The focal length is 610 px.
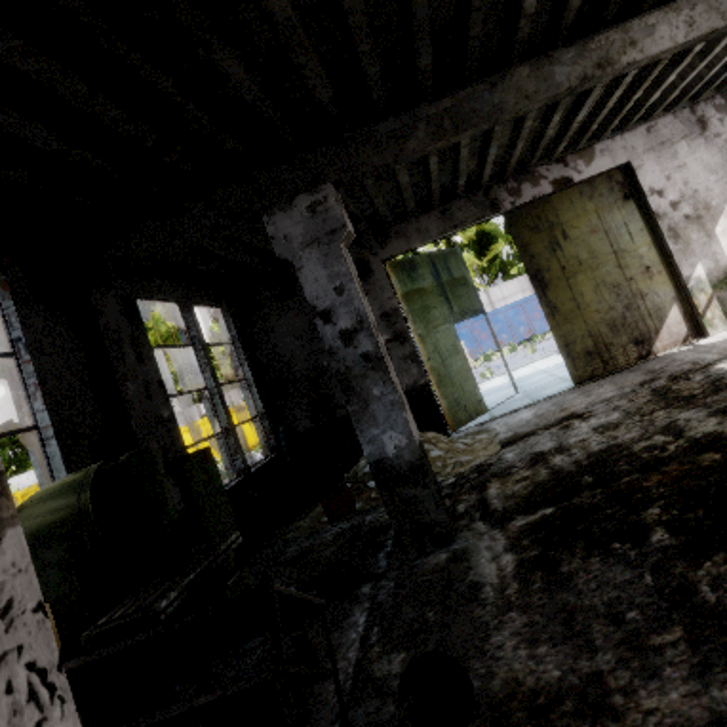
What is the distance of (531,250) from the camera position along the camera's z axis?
12394 mm

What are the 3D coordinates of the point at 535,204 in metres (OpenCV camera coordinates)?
(3.68, -3.43, 12.32)

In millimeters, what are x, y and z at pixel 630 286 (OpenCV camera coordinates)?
(5570, -1666, 12158)

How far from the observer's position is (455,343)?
13.7 meters

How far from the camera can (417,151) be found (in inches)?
251

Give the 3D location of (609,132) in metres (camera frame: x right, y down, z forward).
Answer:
(4.96, -4.67, 11.32)

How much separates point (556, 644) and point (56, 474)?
491 cm

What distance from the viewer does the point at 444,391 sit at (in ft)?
42.8

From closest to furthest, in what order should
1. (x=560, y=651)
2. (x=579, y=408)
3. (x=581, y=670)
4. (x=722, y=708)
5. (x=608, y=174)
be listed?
(x=722, y=708) → (x=581, y=670) → (x=560, y=651) → (x=579, y=408) → (x=608, y=174)

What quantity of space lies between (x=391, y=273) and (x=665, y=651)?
1018cm

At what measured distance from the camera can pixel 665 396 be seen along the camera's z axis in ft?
28.3

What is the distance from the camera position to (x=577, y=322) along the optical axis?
1236 cm

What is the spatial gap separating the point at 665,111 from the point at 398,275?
6.48 meters

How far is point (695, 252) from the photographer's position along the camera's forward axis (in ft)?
38.3

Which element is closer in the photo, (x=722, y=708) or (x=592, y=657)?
(x=722, y=708)

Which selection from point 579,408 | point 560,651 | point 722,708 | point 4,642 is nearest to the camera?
point 4,642

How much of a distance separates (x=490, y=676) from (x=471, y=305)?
11.1 meters

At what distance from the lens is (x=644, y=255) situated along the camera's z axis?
12.1m

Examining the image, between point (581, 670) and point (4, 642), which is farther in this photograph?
point (581, 670)

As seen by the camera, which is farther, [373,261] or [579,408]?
[373,261]

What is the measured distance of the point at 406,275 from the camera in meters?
13.2

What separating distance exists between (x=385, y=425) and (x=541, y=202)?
795cm

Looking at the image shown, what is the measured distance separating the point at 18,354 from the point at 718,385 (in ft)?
27.6
